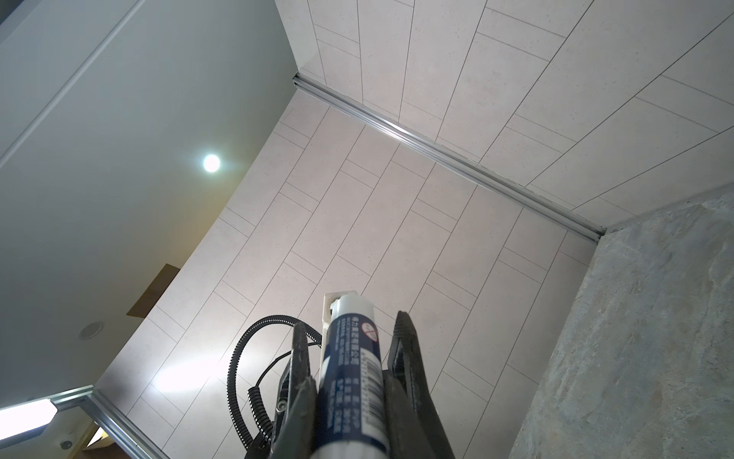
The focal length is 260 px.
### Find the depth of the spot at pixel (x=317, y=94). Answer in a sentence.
The spot at pixel (x=317, y=94) appears at a camera distance of 82.9 cm.

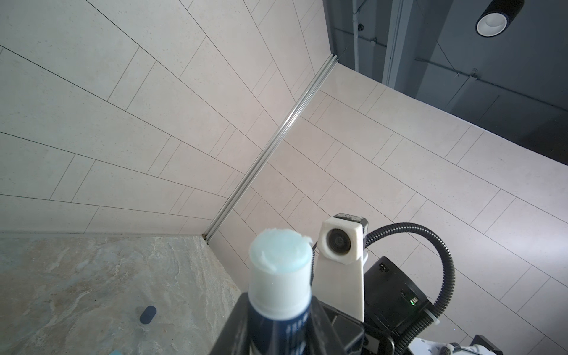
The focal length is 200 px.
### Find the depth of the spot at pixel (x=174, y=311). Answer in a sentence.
The spot at pixel (x=174, y=311) appears at a camera distance of 52.4 cm.

